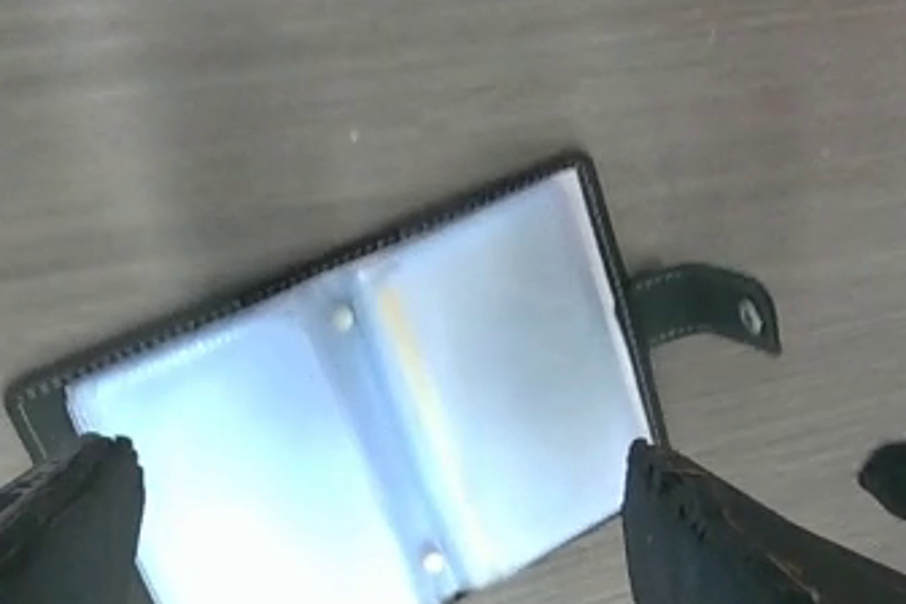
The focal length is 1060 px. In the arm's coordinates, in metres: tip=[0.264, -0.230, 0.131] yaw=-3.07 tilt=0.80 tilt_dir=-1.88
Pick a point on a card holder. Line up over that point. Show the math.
Card holder: pixel (376, 438)
Going straight down, the gripper lands at: (217, 350)
Offset right in the image ~ 0.039 m
Offset up in the image ~ -0.025 m
Image right, in the arm's axes = (cos(yaw), sin(yaw)) = (cos(-3.07), sin(-3.07)) = (-0.997, -0.072)
Image up, in the arm's axes = (-sin(yaw), cos(yaw)) = (0.072, -0.997)
Move = offset right * image right + offset up * image up = 0.039 * (-0.997, -0.072) + (-0.025) * (0.072, -0.997) = (-0.041, 0.022) m
Target = tip + move = (0.264, -0.230) + (-0.041, 0.022) = (0.223, -0.208) m
Distance to move = sqrt((-0.041)**2 + 0.022**2) = 0.047 m
Lined up before the move (within 0.02 m)? 0.047 >= 0.02, so no
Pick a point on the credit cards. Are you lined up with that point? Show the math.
Credit cards: pixel (265, 494)
Going straight down, the gripper lands at: (217, 350)
Offset right in the image ~ 0.010 m
Offset up in the image ~ -0.037 m
Image right, in the arm's axes = (cos(yaw), sin(yaw)) = (cos(-3.07), sin(-3.07)) = (-0.997, -0.072)
Image up, in the arm's axes = (-sin(yaw), cos(yaw)) = (0.072, -0.997)
Move = offset right * image right + offset up * image up = 0.010 * (-0.997, -0.072) + (-0.037) * (0.072, -0.997) = (-0.013, 0.036) m
Target = tip + move = (0.264, -0.230) + (-0.013, 0.036) = (0.251, -0.194) m
Distance to move = sqrt((-0.013)**2 + 0.036**2) = 0.038 m
Lined up (within 0.02 m)? 0.038 >= 0.02, so no
